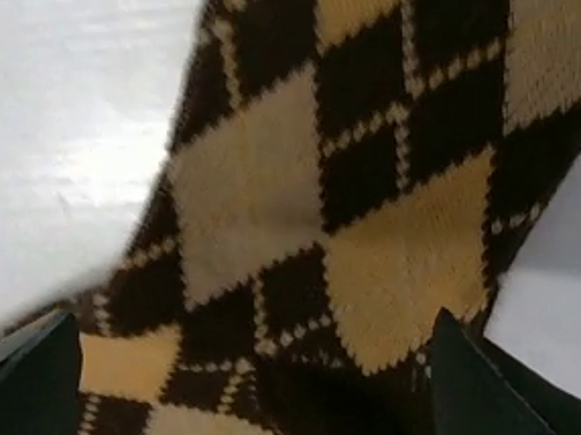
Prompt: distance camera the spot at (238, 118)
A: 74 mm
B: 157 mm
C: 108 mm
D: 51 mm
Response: B

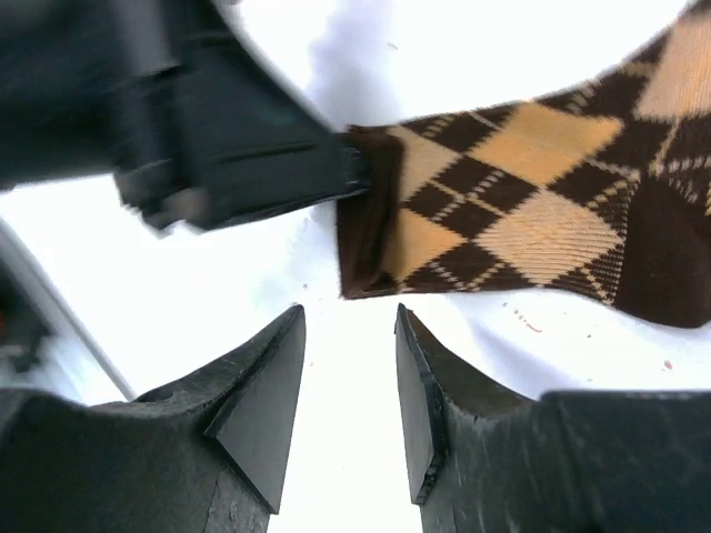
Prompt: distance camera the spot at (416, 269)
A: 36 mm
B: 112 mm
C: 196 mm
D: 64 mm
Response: C

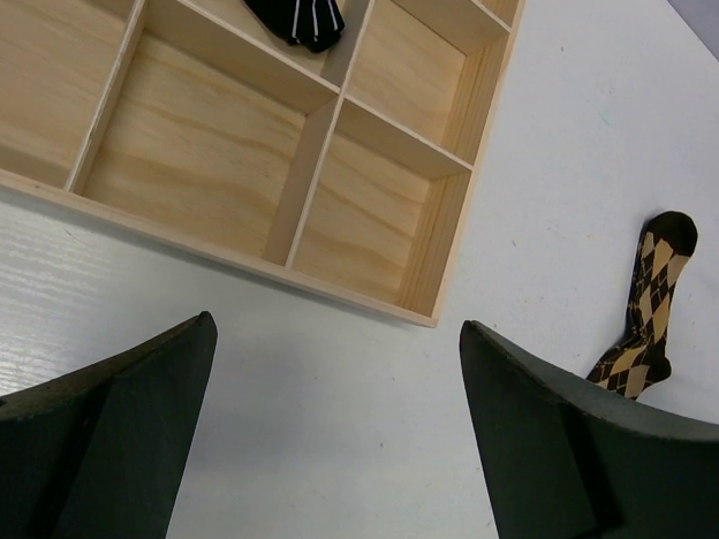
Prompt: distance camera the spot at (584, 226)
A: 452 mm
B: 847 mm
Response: A

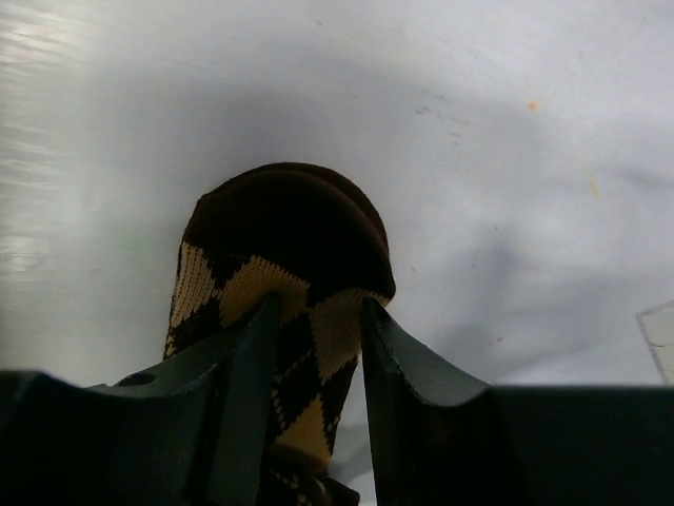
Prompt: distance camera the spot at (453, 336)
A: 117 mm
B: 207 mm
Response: B

